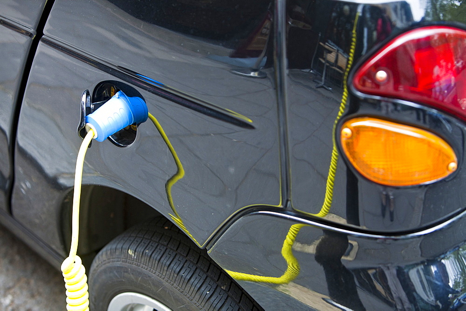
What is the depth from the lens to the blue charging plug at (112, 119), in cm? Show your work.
Edge pixels: (85, 128), (144, 101)
True size across the view ≈ 15.4 cm
Size in the image = √((144 - 85)² + (128 - 101)²) = 65 px
Focal length ≈ 400 px
Depth = focal length × true size / size in the image = 400 × 15.4 / 65 = 94.8 cm
